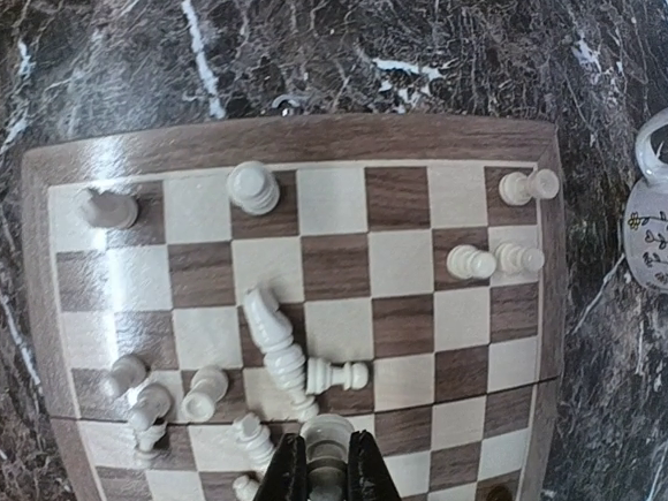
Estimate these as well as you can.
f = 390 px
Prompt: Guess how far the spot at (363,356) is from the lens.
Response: Maybe 7.1 inches.

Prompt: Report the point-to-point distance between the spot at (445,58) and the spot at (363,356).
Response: It's about 6.7 inches.

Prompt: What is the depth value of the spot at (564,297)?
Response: Roughly 7.6 inches.

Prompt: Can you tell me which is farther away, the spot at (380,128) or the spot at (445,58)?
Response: It would be the spot at (445,58).

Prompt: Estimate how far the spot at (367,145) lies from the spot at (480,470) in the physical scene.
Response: Best guess: 7.4 inches.

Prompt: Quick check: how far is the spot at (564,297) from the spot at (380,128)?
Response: It's about 5.3 inches.

